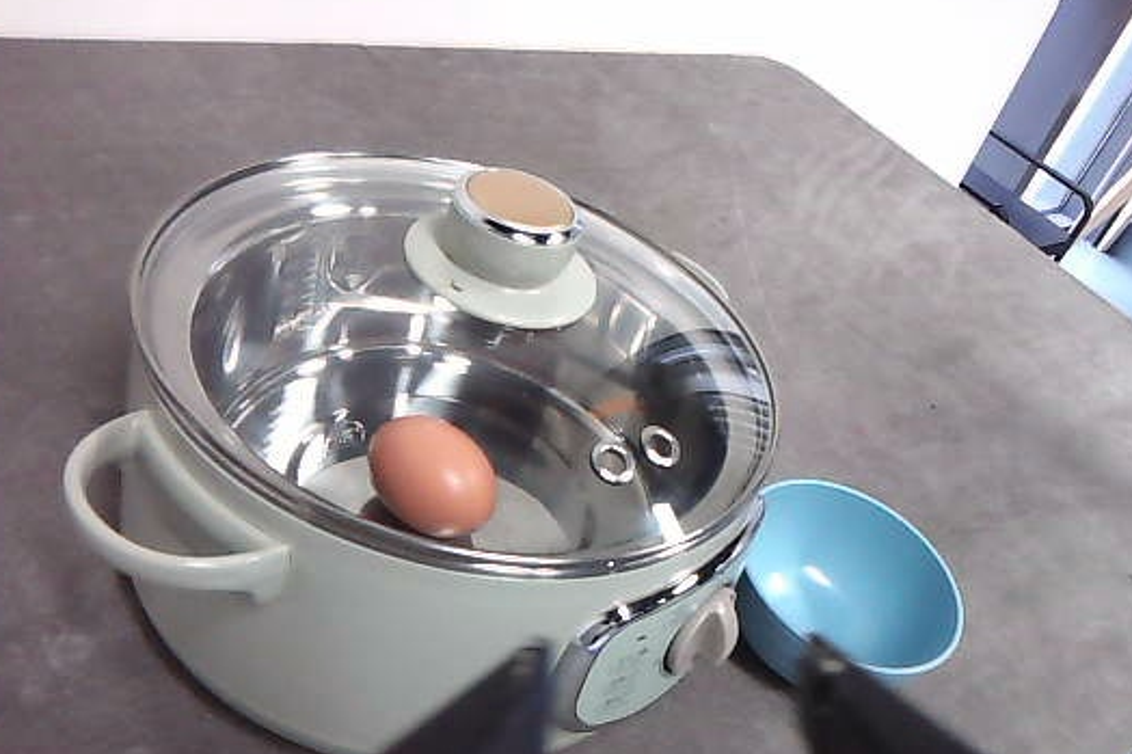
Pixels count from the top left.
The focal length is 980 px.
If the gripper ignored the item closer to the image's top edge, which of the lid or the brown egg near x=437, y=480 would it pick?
the brown egg

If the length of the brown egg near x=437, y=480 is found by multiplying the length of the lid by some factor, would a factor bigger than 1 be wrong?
yes

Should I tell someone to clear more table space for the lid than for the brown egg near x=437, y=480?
yes

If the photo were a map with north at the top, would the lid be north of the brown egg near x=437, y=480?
yes

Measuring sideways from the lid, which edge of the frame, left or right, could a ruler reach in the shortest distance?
left

